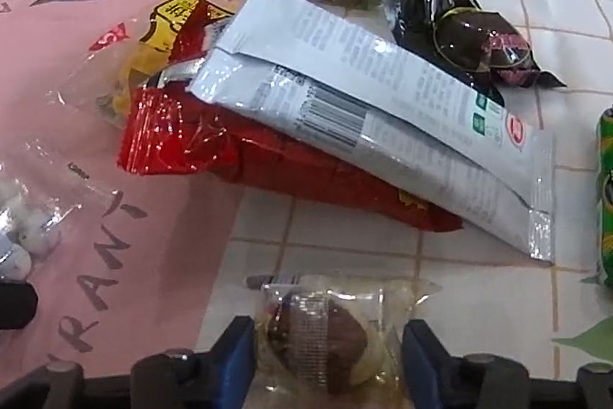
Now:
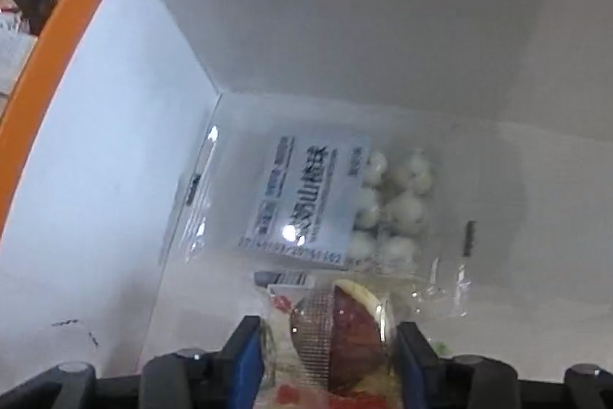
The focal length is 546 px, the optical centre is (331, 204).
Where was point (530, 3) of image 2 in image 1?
out of view
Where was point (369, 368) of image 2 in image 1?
moved
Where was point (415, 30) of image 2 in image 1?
out of view
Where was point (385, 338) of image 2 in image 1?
on the gripper
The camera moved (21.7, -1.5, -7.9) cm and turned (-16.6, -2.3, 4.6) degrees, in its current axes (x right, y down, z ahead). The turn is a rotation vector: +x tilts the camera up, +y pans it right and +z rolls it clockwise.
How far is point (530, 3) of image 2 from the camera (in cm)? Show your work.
In image 1: out of view, so can't triangulate
Depth by eye ≈ 14.3 cm
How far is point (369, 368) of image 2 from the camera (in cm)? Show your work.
In image 1: it moved, so can't triangulate
Depth by eye ≈ 12.2 cm
